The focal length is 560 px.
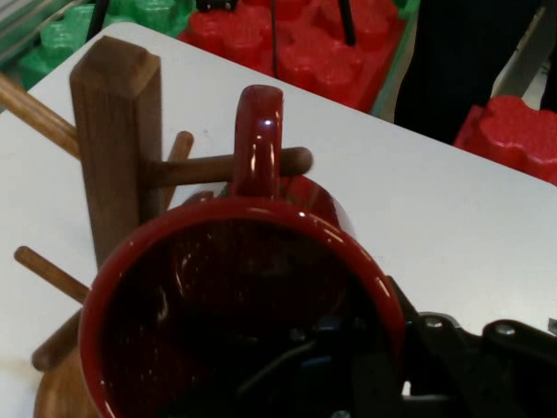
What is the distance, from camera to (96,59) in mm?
169

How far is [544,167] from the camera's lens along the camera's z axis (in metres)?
0.74

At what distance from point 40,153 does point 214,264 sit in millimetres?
434

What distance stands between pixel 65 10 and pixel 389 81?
0.61 m

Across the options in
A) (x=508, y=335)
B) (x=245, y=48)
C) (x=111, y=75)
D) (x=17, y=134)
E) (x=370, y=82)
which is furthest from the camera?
(x=370, y=82)

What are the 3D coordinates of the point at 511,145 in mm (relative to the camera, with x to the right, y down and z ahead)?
(305, -83, 740)

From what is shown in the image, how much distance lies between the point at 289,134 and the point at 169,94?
0.15 m

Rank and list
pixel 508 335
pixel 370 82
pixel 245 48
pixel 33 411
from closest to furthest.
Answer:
1. pixel 508 335
2. pixel 33 411
3. pixel 245 48
4. pixel 370 82

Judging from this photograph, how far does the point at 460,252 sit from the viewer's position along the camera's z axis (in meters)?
0.56

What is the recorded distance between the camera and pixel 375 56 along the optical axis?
88.1 cm

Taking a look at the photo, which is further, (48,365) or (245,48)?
(245,48)

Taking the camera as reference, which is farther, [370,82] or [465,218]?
[370,82]

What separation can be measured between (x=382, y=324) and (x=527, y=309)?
443 mm

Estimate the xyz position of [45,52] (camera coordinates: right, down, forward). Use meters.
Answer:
(-0.332, -0.223, 0.798)

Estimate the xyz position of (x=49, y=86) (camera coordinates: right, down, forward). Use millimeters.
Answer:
(-262, -141, 640)

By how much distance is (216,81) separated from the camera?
0.69 meters

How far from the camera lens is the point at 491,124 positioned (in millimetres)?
761

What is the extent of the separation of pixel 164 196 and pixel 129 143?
45 mm

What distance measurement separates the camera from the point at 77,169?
1.843 ft

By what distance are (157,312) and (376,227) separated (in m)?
0.40

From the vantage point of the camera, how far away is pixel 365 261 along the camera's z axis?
0.470 feet

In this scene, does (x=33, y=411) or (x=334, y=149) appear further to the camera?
(x=334, y=149)

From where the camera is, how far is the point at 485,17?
0.79 meters
